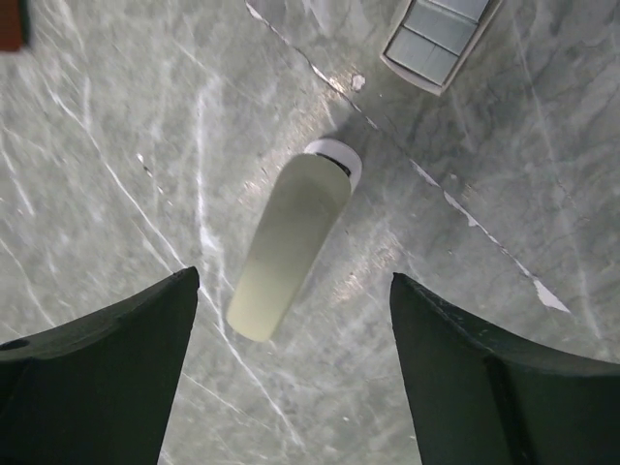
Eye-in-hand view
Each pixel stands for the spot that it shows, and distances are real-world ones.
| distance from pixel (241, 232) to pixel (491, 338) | 16 cm |
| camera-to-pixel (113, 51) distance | 19 cm |
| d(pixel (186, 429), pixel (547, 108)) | 32 cm |
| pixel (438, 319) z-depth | 10 cm |
